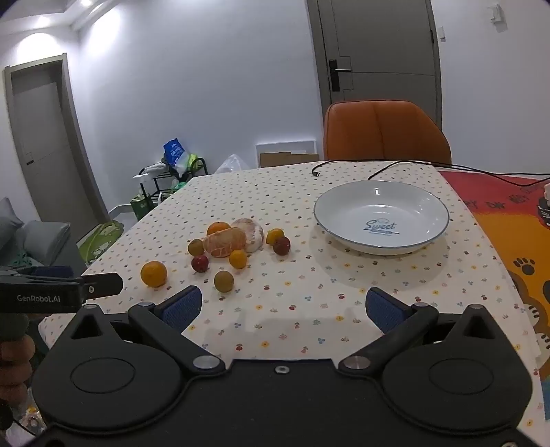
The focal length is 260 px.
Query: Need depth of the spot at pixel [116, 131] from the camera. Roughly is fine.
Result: roughly 204 cm
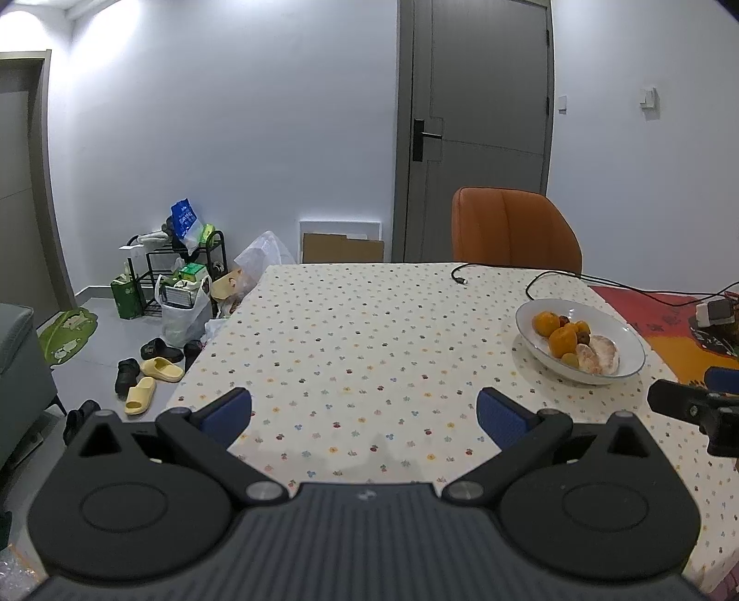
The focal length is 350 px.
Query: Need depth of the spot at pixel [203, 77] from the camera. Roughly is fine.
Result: roughly 147 cm
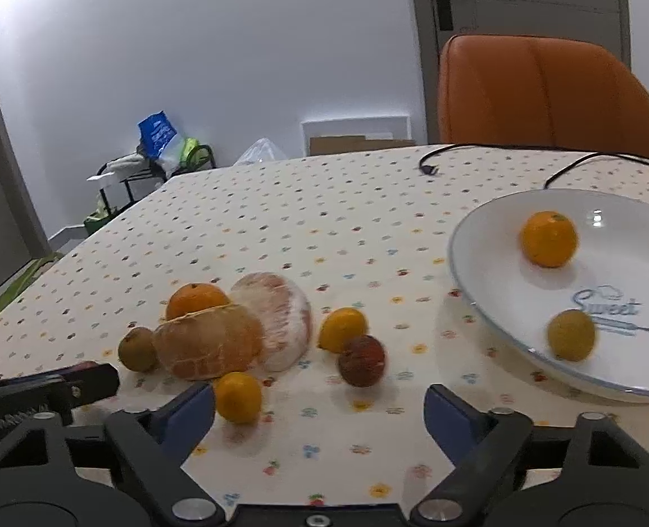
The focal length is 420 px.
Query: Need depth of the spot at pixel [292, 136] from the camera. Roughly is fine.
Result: roughly 181 cm
